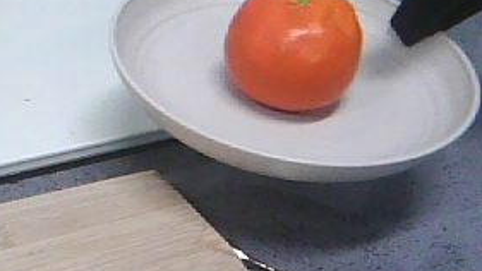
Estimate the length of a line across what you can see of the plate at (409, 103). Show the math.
Real size ≈ 19.1 cm
Edge pixels: (112, 39), (477, 108)
Apparent size = √((477 − 112)² + (108 − 39)²) = 371 px
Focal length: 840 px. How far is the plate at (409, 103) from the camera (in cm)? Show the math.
Depth = focal length × real size / apparent size = 840 × 19.1 / 371 = 43.2 cm
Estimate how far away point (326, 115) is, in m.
0.465
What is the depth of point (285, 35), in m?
0.430
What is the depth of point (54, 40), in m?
0.602
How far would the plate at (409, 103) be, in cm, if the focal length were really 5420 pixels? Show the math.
Depth = focal length × real size / apparent size = 5420 × 19.1 / 371 = 279.0 cm
